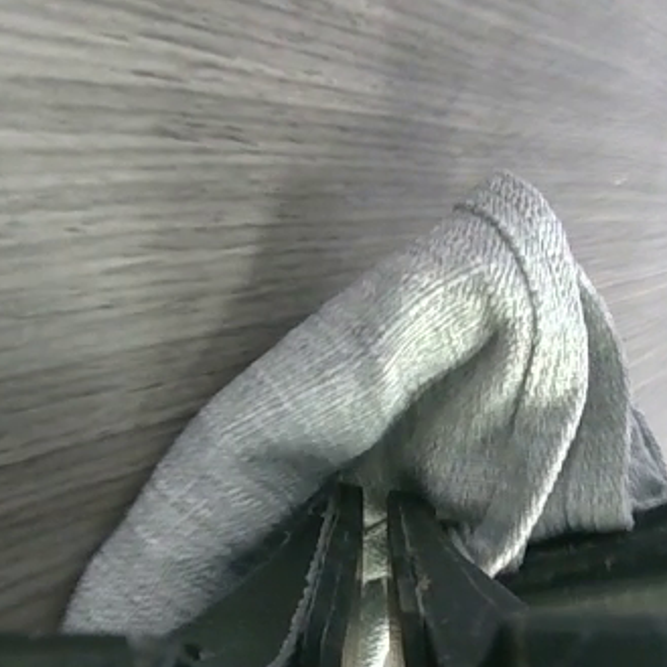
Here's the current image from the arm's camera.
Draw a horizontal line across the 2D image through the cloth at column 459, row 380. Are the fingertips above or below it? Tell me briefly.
In the 2D image, the fingertips are below the cloth at column 459, row 380.
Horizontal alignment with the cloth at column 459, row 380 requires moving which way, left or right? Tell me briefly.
Relative to the end effector, the cloth at column 459, row 380 falls on the right.
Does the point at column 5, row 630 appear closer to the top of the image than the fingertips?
No.
